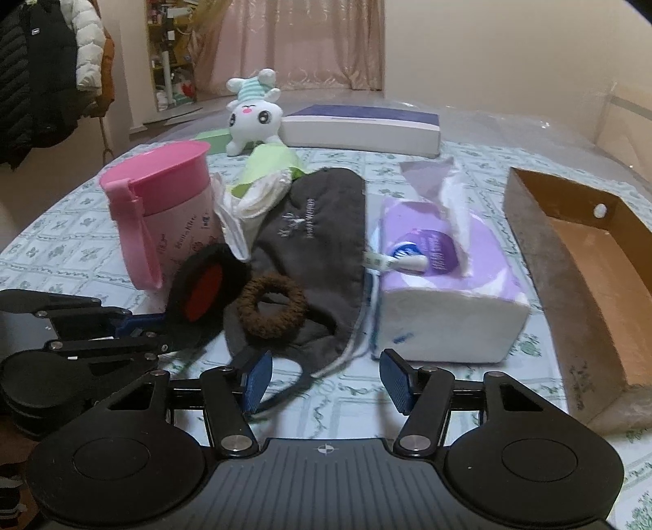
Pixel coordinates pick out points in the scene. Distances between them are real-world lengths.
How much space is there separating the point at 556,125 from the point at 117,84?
2.42 m

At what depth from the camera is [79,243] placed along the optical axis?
36.2 centimetres

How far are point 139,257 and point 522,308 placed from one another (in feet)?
0.82

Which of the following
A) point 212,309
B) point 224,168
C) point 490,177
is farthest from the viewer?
point 224,168

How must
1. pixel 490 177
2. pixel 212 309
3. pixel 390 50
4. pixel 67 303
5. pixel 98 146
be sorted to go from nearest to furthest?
1. pixel 67 303
2. pixel 212 309
3. pixel 490 177
4. pixel 390 50
5. pixel 98 146

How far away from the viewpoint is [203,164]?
0.19m

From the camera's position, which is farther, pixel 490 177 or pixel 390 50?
pixel 390 50

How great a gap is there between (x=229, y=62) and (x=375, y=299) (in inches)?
94.10

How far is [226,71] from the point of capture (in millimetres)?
1816

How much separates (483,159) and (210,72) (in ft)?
7.20

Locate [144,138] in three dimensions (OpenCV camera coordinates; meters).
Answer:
(-1.088, -0.858, 1.452)

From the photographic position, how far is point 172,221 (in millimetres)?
189

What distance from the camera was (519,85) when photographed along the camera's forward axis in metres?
1.01

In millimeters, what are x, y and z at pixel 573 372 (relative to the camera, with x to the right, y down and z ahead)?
(181, 67, 160)

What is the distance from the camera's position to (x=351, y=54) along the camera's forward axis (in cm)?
163.7

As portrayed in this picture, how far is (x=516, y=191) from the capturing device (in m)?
0.31

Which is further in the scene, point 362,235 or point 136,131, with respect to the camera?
point 136,131

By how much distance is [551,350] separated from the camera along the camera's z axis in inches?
7.73

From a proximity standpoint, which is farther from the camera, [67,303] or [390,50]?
[390,50]

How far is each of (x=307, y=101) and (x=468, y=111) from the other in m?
0.76

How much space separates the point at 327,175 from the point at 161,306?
6.92 inches

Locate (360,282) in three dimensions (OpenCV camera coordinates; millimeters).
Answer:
(24, 1, 209)

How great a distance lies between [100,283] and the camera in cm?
28.7
